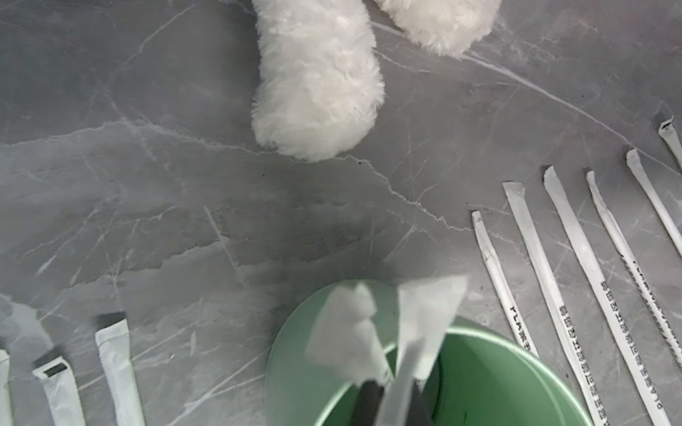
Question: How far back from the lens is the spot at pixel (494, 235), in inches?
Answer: 12.1 inches.

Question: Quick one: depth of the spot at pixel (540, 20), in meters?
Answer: 0.320 meters.

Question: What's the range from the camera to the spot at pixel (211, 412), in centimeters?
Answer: 27.8 centimeters.

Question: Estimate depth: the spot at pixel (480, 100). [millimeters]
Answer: 309 millimeters.

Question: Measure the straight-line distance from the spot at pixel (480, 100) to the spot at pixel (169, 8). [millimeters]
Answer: 210 millimeters.

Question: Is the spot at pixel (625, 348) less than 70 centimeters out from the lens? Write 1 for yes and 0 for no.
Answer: 1

